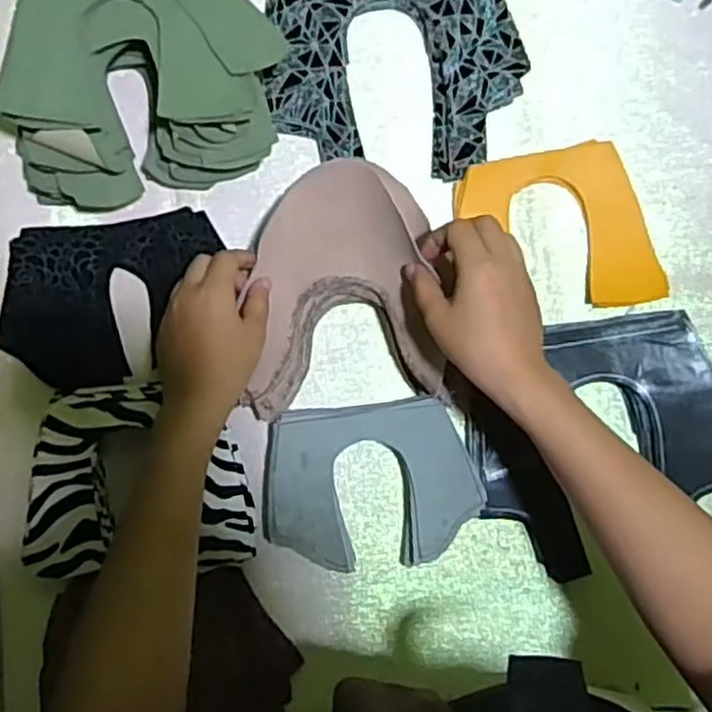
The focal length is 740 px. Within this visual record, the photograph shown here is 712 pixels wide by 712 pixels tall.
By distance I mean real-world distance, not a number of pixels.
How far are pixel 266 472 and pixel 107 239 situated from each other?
0.712 ft

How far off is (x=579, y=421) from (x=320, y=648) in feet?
0.901

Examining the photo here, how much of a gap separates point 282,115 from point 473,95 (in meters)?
0.146

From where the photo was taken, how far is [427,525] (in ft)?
1.780

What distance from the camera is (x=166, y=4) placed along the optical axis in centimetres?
52.9

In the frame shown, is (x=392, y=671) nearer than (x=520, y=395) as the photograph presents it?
No

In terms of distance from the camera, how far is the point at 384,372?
1.889 ft

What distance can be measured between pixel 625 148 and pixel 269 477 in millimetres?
376

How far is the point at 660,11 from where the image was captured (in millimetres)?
580

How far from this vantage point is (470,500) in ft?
1.782

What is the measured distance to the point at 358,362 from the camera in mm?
578

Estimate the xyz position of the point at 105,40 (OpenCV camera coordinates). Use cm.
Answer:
(-17.6, -22.2, 52.0)

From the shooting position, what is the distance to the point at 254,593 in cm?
55.5

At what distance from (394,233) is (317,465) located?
0.179 metres

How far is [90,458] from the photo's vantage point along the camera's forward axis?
529mm

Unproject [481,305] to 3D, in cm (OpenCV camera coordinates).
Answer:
(7.8, -3.1, 46.1)

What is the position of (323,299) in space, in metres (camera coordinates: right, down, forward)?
(-0.024, -0.042, 0.549)

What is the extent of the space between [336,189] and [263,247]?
6.7 cm

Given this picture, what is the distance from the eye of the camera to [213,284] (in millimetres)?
484

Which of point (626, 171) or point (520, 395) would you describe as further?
point (626, 171)

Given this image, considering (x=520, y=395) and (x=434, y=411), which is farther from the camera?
(x=434, y=411)
